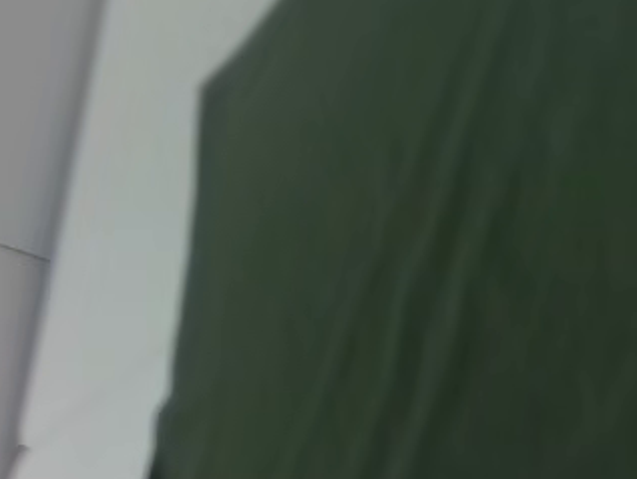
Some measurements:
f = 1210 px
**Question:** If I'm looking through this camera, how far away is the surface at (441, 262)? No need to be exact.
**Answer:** Close to 20 inches.

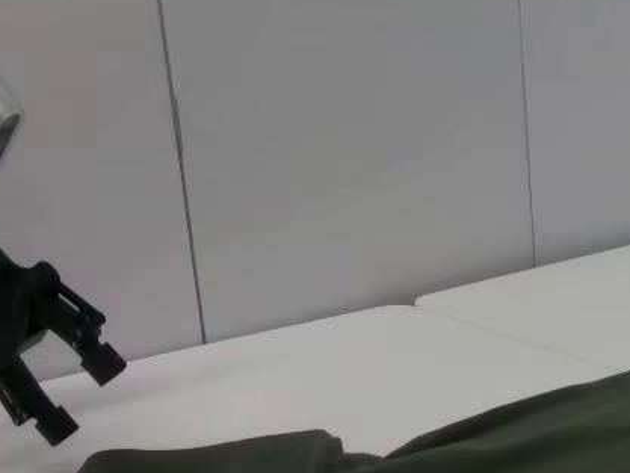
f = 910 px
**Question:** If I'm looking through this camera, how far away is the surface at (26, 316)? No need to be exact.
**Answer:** Close to 22 inches.

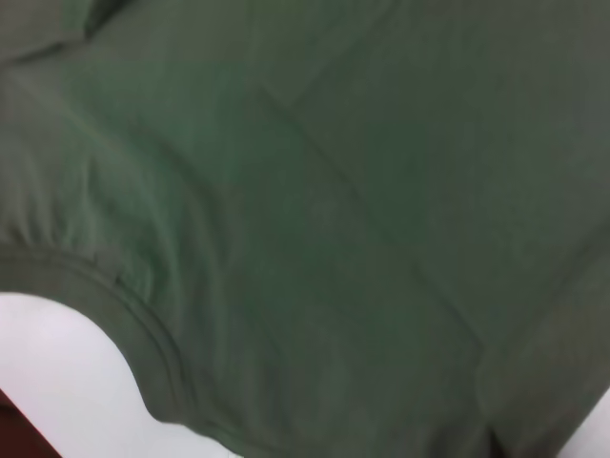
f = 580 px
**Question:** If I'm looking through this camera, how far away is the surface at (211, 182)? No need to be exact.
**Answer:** Close to 11 inches.

